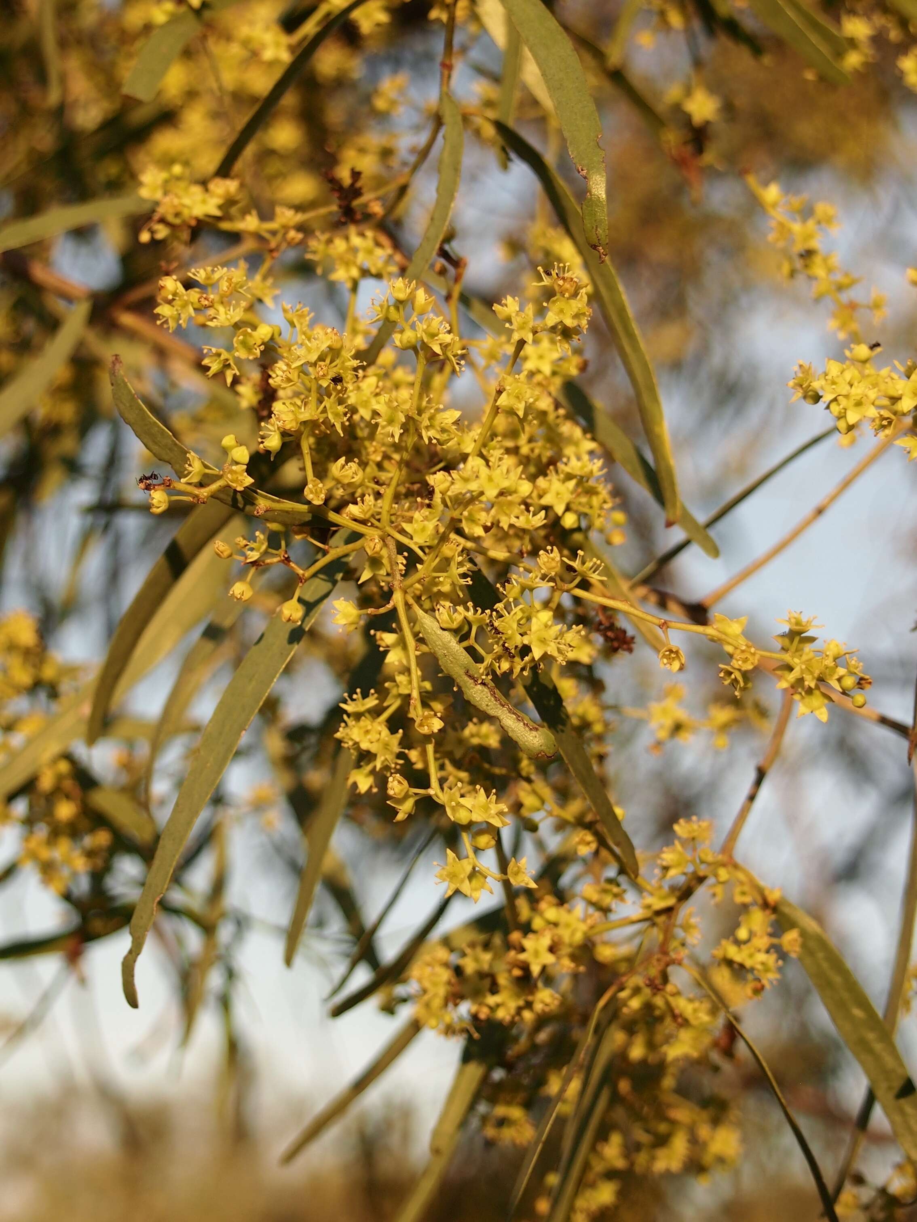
Measured from the camera, the green leaf at pixel <225, 746> is nine inches away.
